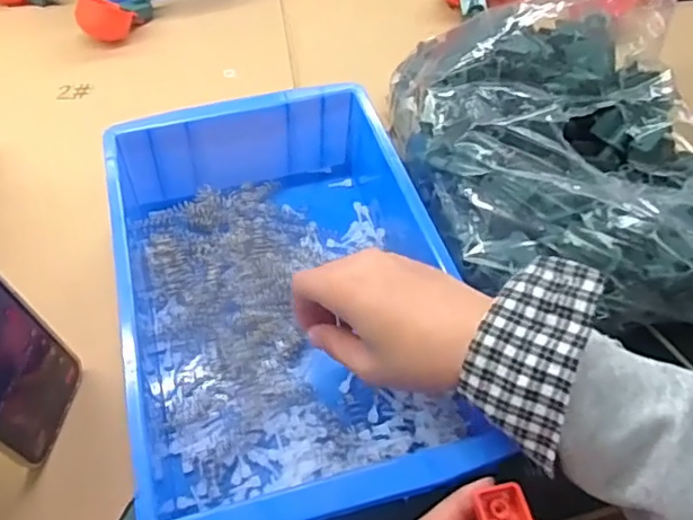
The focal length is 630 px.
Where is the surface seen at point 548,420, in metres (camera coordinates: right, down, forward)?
(0.087, 0.069, 0.300)

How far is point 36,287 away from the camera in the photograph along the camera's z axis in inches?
18.91

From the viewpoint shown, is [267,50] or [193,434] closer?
[193,434]

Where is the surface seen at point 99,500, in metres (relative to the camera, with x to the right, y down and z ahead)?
(-0.155, 0.149, 0.398)

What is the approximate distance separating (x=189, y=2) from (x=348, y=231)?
1.339 ft

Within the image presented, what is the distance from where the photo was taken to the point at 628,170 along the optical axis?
1.615 feet

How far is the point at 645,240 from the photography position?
40.3 cm

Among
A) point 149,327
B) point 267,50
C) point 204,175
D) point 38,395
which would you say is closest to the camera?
point 38,395

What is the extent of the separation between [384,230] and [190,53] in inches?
13.46

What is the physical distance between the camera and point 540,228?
16.24 inches

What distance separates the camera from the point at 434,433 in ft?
1.348

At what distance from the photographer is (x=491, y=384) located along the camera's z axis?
1.011 ft

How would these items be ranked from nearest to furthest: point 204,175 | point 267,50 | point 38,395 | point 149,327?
point 38,395 → point 149,327 → point 204,175 → point 267,50

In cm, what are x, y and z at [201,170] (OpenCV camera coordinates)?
(-12.1, -7.4, 50.5)

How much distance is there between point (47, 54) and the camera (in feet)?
2.122

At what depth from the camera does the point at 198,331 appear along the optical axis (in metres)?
0.441

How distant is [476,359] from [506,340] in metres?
0.017

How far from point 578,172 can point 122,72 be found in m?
0.477

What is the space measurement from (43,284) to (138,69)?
0.944 feet

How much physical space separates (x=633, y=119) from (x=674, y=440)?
10.93 inches

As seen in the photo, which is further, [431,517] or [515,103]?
[515,103]

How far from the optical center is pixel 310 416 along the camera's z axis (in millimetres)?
416

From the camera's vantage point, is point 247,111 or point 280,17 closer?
point 247,111
